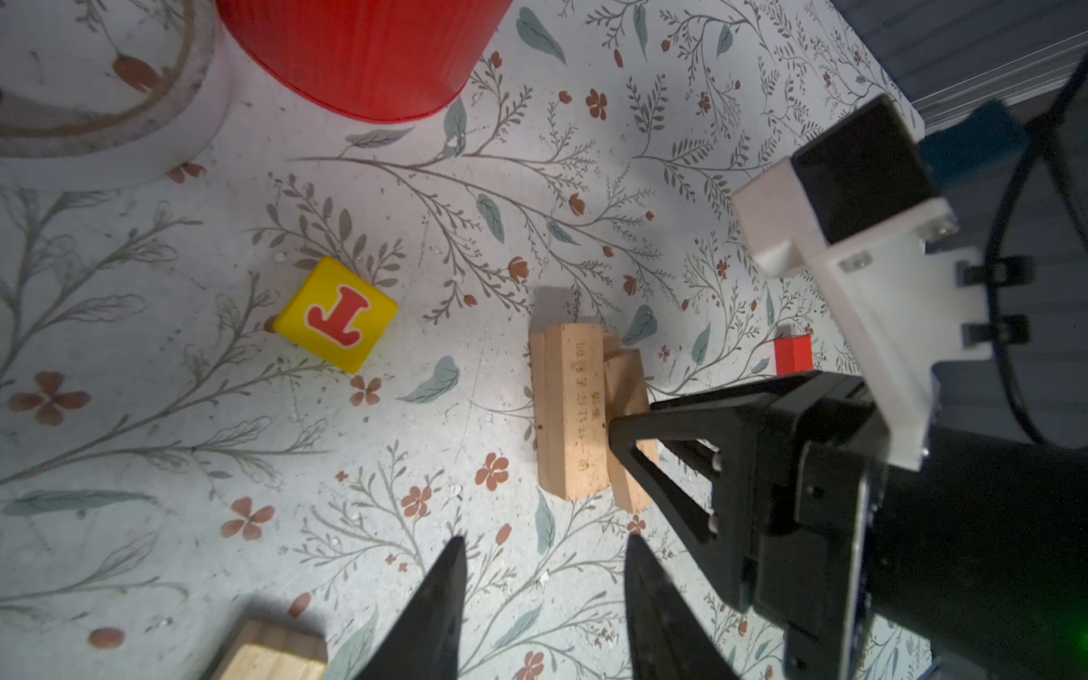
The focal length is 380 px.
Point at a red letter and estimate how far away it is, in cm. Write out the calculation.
Location: (353, 303)
Endpoints: (327, 336), (354, 290)
Apparent size = sqrt((354 - 327)^2 + (336 - 290)^2) = 53 px
True size ≈ 1.8 cm
Depth = focal length * true size / apparent size = 380 * 1.8 / 53 = 12.9 cm
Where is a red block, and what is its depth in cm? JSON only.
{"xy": [791, 348], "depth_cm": 31.4}
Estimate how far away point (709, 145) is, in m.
0.283
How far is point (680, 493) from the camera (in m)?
0.160
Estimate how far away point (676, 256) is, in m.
0.260
